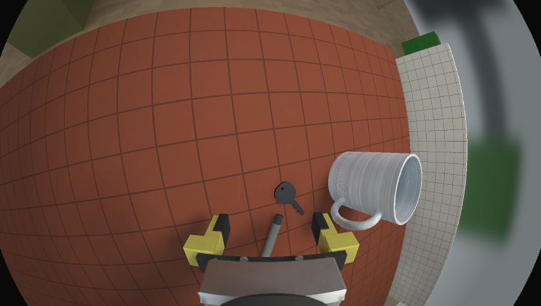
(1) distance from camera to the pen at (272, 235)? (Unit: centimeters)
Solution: 20
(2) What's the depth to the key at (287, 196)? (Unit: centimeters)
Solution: 22
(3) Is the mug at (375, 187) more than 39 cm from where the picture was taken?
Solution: No
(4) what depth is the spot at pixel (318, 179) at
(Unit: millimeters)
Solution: 238
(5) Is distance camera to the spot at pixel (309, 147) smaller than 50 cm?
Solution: Yes
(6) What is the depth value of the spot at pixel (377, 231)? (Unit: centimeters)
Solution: 31
